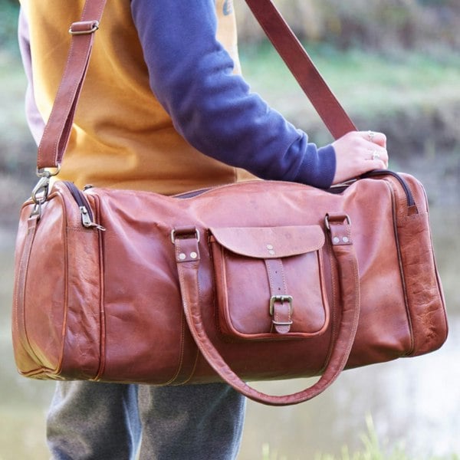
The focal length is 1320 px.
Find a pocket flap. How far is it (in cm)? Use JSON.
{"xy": [269, 241], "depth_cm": 171.5}
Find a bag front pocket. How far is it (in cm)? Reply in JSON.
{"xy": [269, 282], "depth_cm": 169.7}
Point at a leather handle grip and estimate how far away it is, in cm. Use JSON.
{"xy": [336, 348], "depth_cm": 172.0}
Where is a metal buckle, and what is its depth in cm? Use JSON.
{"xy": [86, 31], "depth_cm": 167.2}
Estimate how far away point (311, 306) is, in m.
1.709
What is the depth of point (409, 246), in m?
1.808
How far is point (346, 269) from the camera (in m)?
1.743
